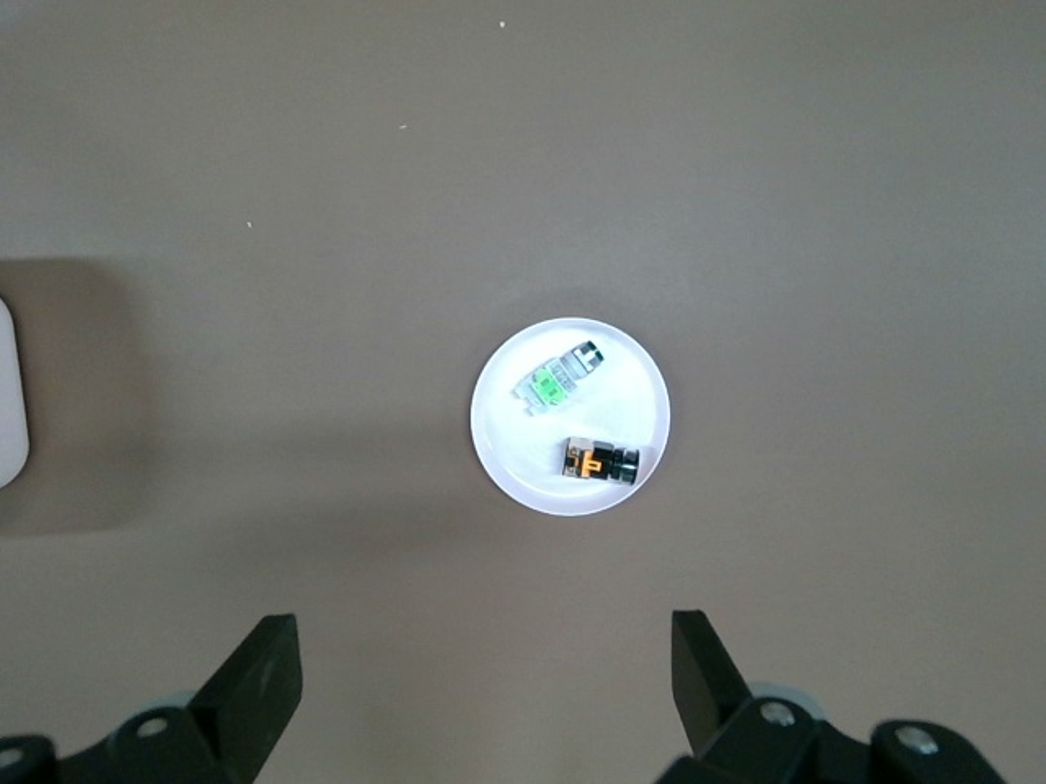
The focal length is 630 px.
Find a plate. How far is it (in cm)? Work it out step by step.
Location: (618, 407)
Opposite edges: (471, 416), (669, 416)
Span in pixels = 669 - 471 = 198 px
Real span ≈ 18.4 cm
Distance = focal length · real span / span in pixels = 630 · 18.4 / 198 = 58.5 cm
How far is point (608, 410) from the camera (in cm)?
59.7
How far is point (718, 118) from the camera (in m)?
0.58
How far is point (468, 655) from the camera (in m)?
0.62
